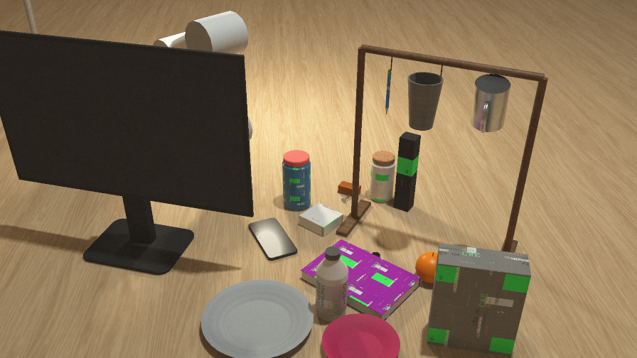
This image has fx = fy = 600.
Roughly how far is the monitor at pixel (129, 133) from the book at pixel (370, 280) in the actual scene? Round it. approx. 0.6m
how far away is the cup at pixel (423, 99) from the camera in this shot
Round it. approx. 1.2m
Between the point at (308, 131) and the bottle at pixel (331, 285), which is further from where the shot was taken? the point at (308, 131)
